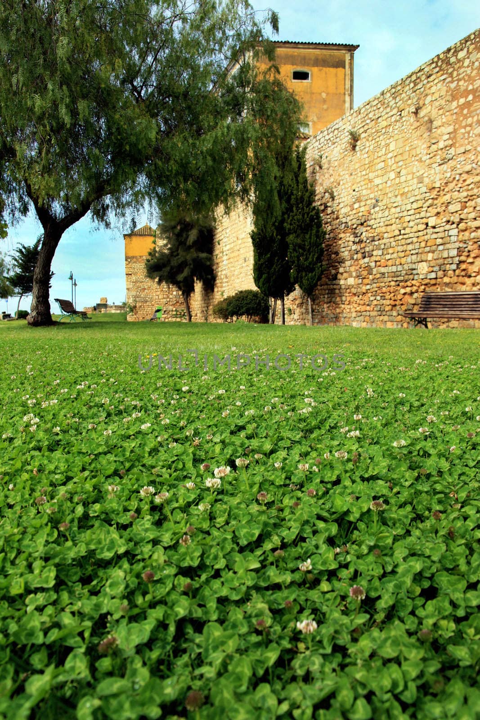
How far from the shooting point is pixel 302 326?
13.5 m

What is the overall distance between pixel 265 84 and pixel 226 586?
580 inches

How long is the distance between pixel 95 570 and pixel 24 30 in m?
13.9

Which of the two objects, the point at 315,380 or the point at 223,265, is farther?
the point at 223,265

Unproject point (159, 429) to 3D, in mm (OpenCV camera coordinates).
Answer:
(-468, 406, 2561)

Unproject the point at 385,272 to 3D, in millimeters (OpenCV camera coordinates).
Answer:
(4321, -2607, 12984)

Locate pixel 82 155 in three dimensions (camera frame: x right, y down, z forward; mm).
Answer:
(-4160, -5375, 11539)

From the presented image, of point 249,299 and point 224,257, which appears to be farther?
point 224,257

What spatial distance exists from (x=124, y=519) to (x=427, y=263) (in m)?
11.7

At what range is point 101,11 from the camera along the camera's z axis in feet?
37.7

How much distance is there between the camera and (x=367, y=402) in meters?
3.18

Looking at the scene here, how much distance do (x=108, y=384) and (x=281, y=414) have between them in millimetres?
1777

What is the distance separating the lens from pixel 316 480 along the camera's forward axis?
6.23 feet

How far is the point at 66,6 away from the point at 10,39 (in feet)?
5.33

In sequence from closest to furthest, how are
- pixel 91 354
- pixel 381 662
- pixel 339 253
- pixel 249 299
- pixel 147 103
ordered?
pixel 381 662 → pixel 91 354 → pixel 147 103 → pixel 339 253 → pixel 249 299

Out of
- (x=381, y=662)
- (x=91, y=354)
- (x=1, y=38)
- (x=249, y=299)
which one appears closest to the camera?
(x=381, y=662)

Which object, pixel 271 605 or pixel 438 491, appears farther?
pixel 438 491

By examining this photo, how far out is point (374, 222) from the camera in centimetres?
1335

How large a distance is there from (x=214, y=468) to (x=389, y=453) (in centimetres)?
89

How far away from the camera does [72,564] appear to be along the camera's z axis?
138cm

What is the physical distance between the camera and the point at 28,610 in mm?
1163

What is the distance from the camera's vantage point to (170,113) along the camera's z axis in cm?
1266

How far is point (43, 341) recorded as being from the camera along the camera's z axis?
9.03 metres
